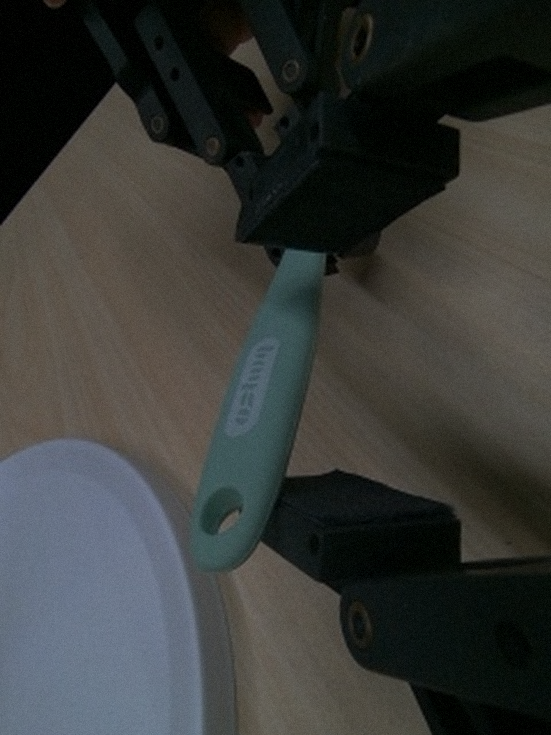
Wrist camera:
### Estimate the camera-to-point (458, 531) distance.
75mm

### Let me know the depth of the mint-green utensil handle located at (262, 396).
92mm

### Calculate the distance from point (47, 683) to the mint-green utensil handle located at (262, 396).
130mm

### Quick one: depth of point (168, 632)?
132mm

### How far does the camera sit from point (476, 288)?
140mm

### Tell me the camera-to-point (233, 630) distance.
133mm

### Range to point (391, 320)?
151mm

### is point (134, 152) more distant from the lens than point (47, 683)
Yes

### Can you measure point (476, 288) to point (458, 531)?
85mm

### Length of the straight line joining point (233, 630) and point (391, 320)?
100mm

